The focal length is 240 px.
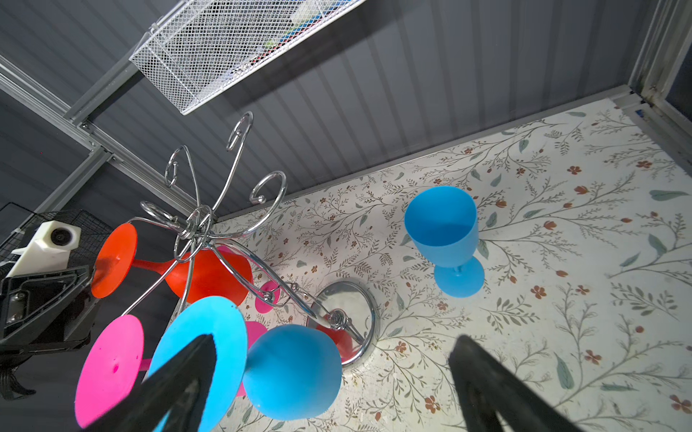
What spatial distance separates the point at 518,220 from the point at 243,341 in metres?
0.447

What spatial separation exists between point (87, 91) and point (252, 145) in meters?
0.407

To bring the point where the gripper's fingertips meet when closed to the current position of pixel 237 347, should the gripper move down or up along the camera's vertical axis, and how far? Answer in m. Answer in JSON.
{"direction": "down", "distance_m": 0.028}

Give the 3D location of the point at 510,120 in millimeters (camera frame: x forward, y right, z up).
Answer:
(540, 395, 188)

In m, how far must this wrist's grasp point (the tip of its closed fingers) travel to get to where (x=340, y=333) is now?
0.366

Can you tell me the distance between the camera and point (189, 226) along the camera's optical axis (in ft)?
0.758

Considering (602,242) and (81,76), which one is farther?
(81,76)

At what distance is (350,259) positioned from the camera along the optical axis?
528 mm

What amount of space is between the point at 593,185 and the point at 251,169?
75.6cm

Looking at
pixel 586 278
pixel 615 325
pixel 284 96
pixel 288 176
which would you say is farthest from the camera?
pixel 288 176

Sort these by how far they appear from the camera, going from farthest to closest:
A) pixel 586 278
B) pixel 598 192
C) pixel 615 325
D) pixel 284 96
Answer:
pixel 284 96
pixel 598 192
pixel 586 278
pixel 615 325

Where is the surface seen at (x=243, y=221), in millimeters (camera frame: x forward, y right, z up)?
(830, -308, -34)

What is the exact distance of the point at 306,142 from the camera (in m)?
0.647

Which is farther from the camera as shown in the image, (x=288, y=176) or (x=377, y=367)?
(x=288, y=176)

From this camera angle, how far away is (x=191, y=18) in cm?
35.9

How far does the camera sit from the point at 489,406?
0.078 meters

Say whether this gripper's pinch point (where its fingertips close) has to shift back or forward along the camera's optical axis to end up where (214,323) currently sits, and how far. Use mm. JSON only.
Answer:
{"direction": "forward", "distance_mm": 68}

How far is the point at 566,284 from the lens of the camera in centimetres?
32.8

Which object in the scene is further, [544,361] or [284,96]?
[284,96]

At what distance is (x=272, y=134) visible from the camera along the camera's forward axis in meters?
0.636

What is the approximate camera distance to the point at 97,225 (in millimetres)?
644

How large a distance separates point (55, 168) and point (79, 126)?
0.396ft

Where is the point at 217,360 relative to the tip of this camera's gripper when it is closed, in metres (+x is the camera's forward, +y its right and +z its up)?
(0.054, -0.070, -0.036)

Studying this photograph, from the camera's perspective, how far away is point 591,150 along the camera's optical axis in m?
0.404

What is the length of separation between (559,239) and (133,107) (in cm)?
93.2

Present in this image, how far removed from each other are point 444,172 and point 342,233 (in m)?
0.261

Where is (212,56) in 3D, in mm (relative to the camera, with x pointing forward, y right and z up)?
(391, -194, 234)
